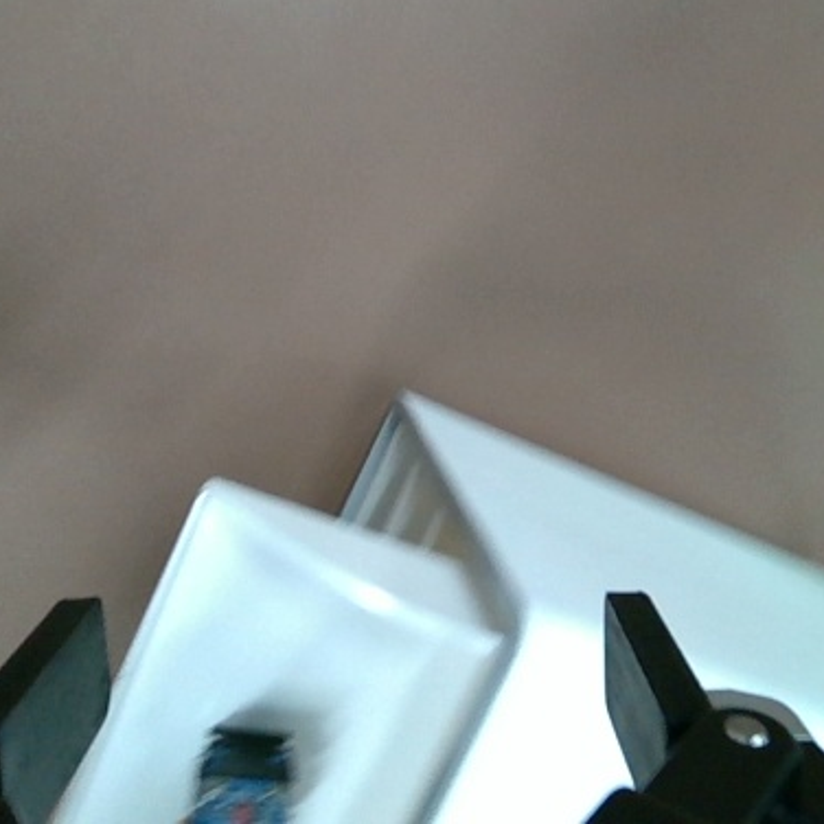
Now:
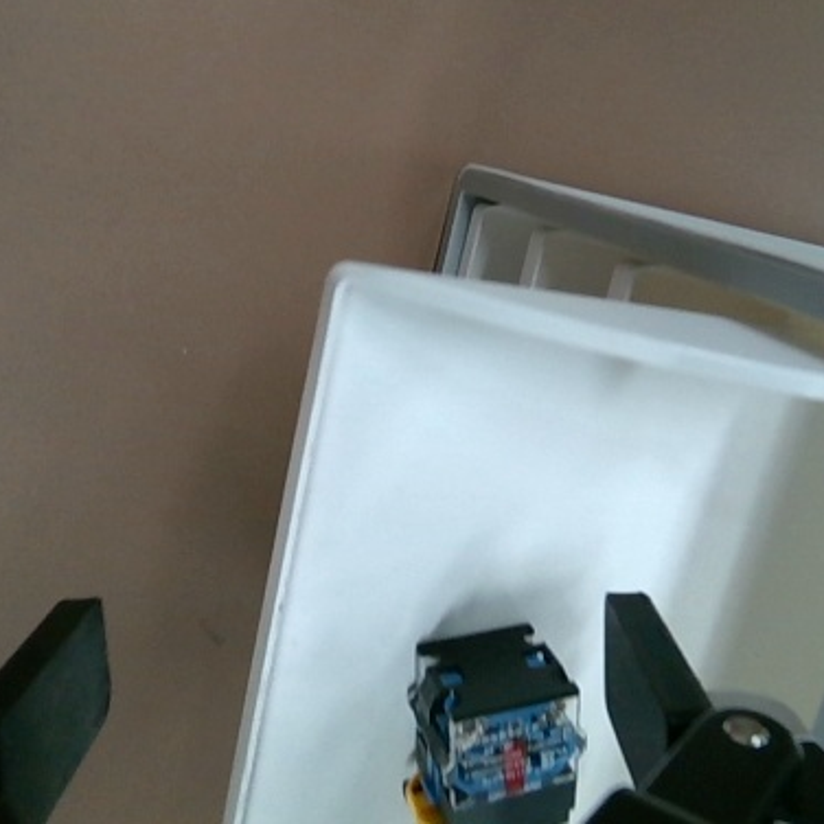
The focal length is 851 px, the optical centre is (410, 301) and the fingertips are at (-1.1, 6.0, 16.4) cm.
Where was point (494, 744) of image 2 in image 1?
[233, 799]
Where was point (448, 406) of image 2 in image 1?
[260, 580]
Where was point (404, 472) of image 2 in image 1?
[225, 613]
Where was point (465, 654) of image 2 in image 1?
[236, 740]
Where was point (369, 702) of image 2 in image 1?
[173, 751]
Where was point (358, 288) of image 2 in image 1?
[215, 498]
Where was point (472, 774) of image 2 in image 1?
[214, 814]
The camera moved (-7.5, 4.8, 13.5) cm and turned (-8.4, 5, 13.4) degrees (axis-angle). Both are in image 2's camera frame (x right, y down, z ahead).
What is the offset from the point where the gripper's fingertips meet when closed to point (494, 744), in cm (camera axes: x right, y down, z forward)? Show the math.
Same point in image 1: (233, 799)
Lens distortion: small
Corrected for the turn = (233, 799) rotated by (8.4, -5, -13.4) degrees = (271, 684)
Parallax in x = 271 − 494 = -223 px
Pixels from centre = 271 − 410 = -139 px
Depth = (focal length × move right − pixels from centre × move ahead) ÷ parallax = (851 × (-7.5) − (-139) × 13.5) ÷ (-223) = (-6382.5 − (-1876.5)) ÷ (-223) = -4506 ÷ (-223) = 20.2 cm
Right of the camera = (x − centre x) × depth ÷ focal length = (494 − 410) × 20.2 ÷ 851 = 2.0 cm
Down from the camera = (y − centre y) × depth ÷ focal length = (744 − 301) × 20.2 ÷ 851 = 10.5 cm
From the fingertips = (right, down, depth) − fingertips = (2.0, 10.5, 20.2) − (-1.1, 6.0, 16.4) = (3.1, 4.5, 3.8) cm
Between the fingers? no
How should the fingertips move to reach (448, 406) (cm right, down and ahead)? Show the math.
Same point in image 1: (260, 580)
Lens distortion: small
Corrected for the turn = (260, 580) rotated by (8.4, -5, -13.4) degrees = (244, 486)
Parallax in x = 244 − 448 = -204 px
Pixels from centre = 244 − 410 = -166 px
Depth = (focal length × move right − pixels from centre × move ahead) ÷ parallax = (851 × (-7.5) − (-166) × 13.5) ÷ (-204) = (-6382.5 − (-2241)) ÷ (-204) = -4141.5 ÷ (-204) = 20.3 cm
Right of the camera = (x − centre x) × depth ÷ focal length = (448 − 410) × 20.3 ÷ 851 = 0.9 cm
Down from the camera = (y − centre y) × depth ÷ focal length = (406 − 301) × 20.3 ÷ 851 = 2.5 cm
From the fingertips = (right, down, depth) − fingertips = (0.9, 2.5, 20.3) − (-1.1, 6.0, 16.4) = (2.0, -3.5, 3.9) cm
Between the fingers? no
